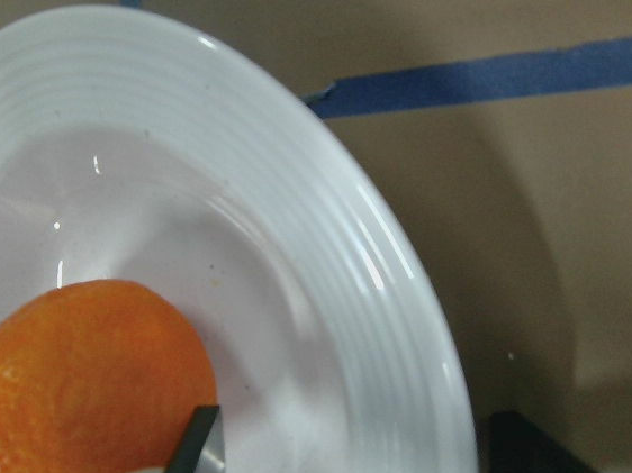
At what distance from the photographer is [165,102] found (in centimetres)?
12.7

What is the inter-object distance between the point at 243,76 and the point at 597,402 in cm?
11.0

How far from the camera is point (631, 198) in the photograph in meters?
0.111

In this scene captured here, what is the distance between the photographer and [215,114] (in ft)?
0.393

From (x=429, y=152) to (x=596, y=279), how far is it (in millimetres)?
48

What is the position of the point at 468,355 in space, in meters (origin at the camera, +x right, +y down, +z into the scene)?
(0.039, 0.031, 0.135)

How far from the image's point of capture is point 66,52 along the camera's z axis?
0.454 feet

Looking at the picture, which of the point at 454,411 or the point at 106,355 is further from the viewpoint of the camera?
the point at 106,355

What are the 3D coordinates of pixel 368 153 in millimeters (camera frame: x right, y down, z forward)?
(14, -22, 137)

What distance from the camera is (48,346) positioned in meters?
0.131

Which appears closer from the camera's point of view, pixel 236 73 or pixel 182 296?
pixel 236 73

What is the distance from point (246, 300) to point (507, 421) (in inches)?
3.07

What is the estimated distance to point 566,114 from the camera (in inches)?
4.49

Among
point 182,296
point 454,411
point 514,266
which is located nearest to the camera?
point 454,411

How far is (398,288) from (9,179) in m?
0.137

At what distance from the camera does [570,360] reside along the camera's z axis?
124mm

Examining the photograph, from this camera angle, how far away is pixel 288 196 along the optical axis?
0.379ft

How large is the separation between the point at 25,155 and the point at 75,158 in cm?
2.0

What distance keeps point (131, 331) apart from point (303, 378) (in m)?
0.049

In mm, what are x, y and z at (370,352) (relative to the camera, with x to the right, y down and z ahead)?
(12, 25, 115)

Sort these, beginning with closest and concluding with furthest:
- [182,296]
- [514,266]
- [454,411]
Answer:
[454,411], [514,266], [182,296]

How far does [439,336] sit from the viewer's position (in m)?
0.103

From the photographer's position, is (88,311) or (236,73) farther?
(88,311)
